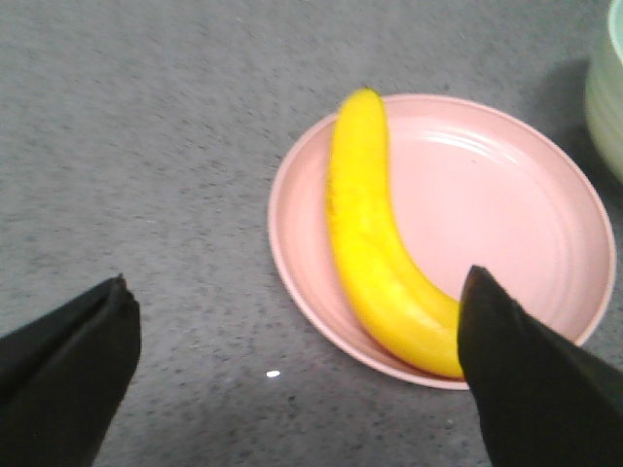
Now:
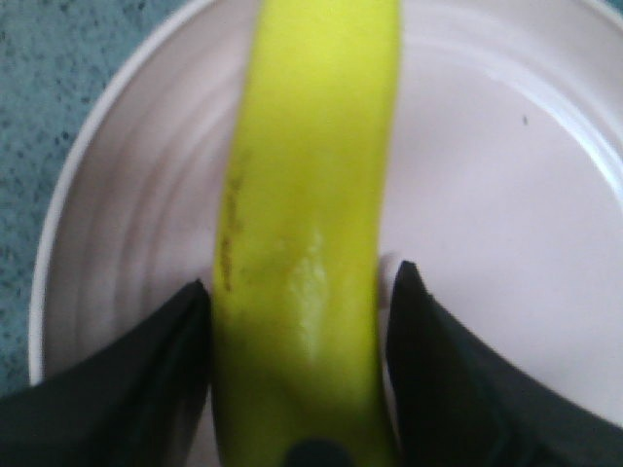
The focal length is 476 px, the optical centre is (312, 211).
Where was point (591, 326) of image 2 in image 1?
[530, 244]
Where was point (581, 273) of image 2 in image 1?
[520, 221]
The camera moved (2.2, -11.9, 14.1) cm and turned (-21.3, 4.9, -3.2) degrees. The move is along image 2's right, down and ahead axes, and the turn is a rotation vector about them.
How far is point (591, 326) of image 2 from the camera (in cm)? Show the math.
Match in image 1: (530, 244)
Lens distortion: small
Corrected for the turn = (530, 244) rotated by (21.3, -4.9, 3.2) degrees = (492, 76)
Parallax in y = 76 − 326 = -250 px
Pixels from centre = 76 − 211 = -135 px
Depth = (focal length × move down − pixels from centre × move ahead) ÷ parallax = (476 × (-11.9) − (-135) × 14.1) ÷ (-250) = (-5664.4 − (-1903.5)) ÷ (-250) = -3760.9 ÷ (-250) = 15.0 cm
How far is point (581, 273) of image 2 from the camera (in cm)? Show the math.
Match in image 1: (520, 221)
Lens distortion: small
Corrected for the turn = (520, 221) rotated by (21.3, -4.9, 3.2) degrees = (487, 51)
Parallax in y = 51 − 273 = -222 px
Pixels from centre = 51 − 211 = -160 px
Depth = (focal length × move down − pixels from centre × move ahead) ÷ parallax = (476 × (-11.9) − (-160) × 14.1) ÷ (-222) = (-5664.4 − (-2256)) ÷ (-222) = -3408.4 ÷ (-222) = 15.4 cm
